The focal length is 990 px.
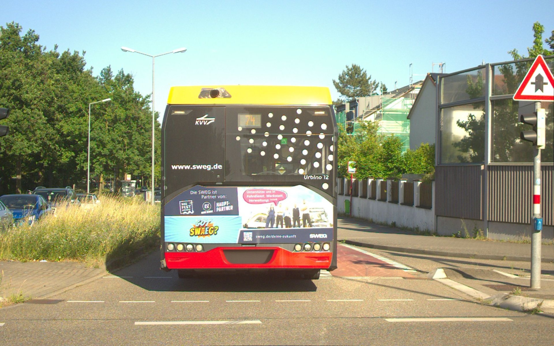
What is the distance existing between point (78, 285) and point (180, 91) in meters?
4.40

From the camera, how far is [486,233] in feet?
103

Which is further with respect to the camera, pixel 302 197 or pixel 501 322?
pixel 302 197

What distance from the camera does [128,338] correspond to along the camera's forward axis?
10.5m

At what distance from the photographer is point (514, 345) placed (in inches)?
392

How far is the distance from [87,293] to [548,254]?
14.7m

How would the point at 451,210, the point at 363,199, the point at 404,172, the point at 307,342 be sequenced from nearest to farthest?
the point at 307,342 → the point at 451,210 → the point at 404,172 → the point at 363,199

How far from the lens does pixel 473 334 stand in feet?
35.6

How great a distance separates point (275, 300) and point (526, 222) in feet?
54.8

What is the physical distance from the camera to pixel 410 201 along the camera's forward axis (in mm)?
40746

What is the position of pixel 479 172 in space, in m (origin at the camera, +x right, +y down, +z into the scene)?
(6.55, 0.09, 31.68)

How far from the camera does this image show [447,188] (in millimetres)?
34132

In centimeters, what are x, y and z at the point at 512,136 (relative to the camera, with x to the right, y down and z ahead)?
(725, -100, 3024)

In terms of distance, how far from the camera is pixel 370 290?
16.2 m

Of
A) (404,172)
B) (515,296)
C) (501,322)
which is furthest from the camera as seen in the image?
(404,172)

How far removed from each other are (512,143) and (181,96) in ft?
60.8

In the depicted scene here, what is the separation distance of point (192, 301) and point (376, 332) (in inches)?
157

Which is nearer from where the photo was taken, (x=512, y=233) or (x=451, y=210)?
(x=512, y=233)

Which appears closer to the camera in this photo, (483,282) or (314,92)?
(314,92)

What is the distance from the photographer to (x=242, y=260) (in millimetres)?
13783

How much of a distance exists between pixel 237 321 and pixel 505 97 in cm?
2054

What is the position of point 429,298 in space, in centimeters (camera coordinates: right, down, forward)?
(232, 193, 1485)

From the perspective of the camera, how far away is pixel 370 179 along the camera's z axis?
4876cm
